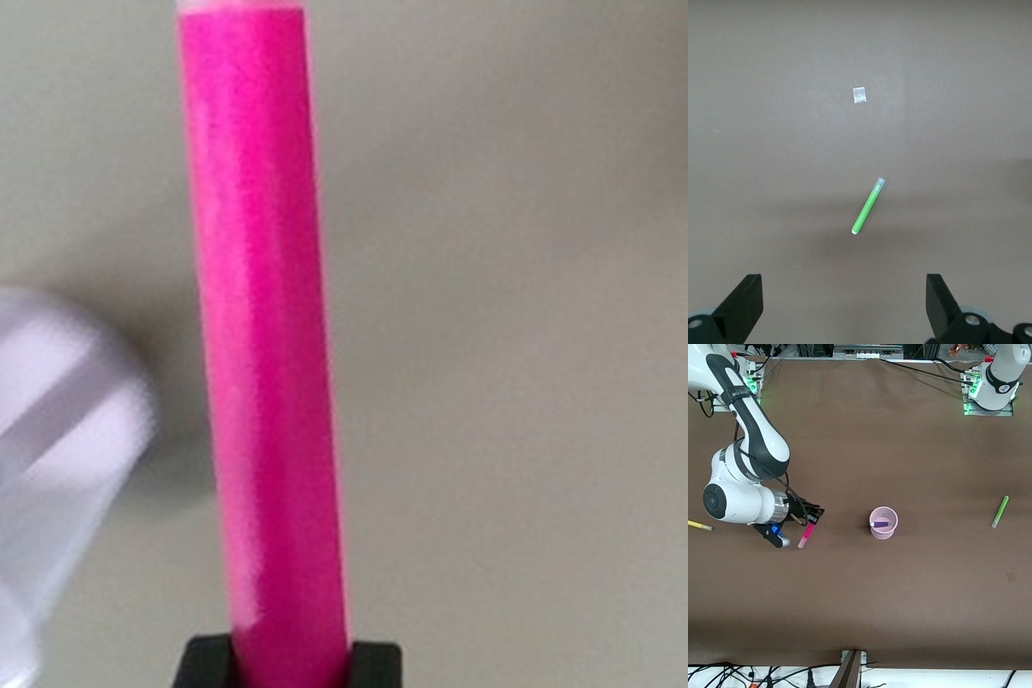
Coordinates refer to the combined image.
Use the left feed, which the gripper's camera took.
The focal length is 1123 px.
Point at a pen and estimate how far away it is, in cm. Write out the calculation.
Position in the image: (249, 386)
Edge pixels: (193, 216), (320, 208)
Span in pixels = √((320 - 193)² + (216 - 208)²) = 127 px
Real span ≈ 1.5 cm
Depth = focal length × real span / span in pixels = 1123 × 1.5 / 127 = 13.3 cm
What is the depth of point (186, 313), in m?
0.34
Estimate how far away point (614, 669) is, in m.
0.39
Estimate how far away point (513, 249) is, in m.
0.30
